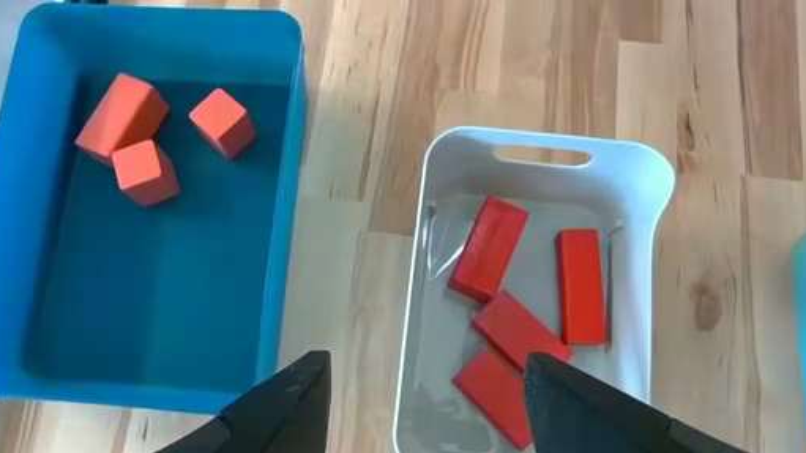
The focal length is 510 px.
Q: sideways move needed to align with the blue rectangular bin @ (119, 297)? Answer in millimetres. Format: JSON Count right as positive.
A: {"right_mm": -200}
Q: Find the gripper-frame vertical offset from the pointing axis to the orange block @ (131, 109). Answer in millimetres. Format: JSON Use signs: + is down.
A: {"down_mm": -52}
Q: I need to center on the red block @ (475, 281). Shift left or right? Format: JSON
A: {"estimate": "right"}
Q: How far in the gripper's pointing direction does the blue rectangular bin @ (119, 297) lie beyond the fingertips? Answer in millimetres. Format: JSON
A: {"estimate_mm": 233}
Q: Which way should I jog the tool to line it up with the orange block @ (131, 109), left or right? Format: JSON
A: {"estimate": "left"}
